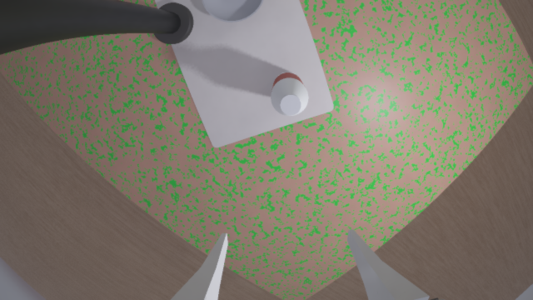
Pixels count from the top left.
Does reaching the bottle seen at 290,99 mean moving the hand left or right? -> Right.
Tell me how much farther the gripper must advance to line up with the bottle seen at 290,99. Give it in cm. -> 27.3 centimeters.
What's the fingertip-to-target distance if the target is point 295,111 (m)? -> 0.278 meters.
